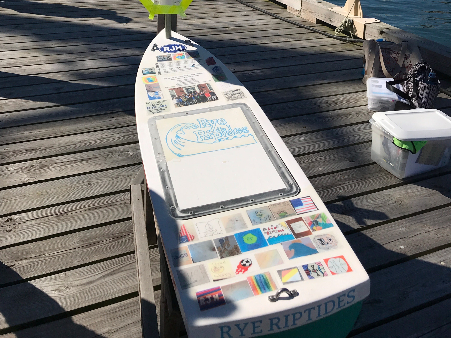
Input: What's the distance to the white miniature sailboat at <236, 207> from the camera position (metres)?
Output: Roughly 2.18 m
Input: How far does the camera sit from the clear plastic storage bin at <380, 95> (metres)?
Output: Roughly 3.21 m
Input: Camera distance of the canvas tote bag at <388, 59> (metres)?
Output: Roughly 3.39 m
